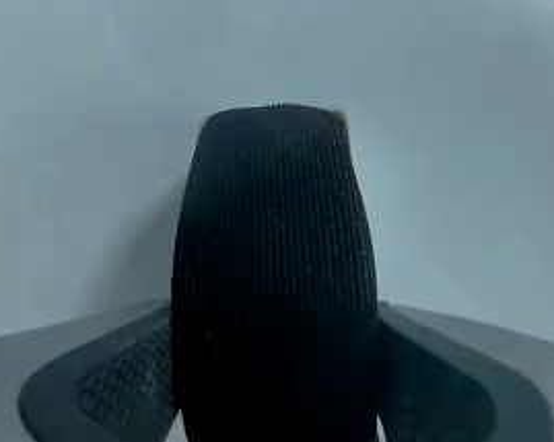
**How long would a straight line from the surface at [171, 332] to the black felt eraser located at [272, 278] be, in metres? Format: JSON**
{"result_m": 0.037}

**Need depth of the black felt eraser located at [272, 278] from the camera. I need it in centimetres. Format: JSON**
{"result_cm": 9.5}

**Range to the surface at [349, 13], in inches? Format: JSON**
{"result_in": 5.5}

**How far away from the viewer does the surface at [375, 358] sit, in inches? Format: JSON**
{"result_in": 3.6}

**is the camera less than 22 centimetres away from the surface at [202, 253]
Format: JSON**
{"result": true}

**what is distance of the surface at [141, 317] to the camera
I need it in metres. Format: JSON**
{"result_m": 0.098}

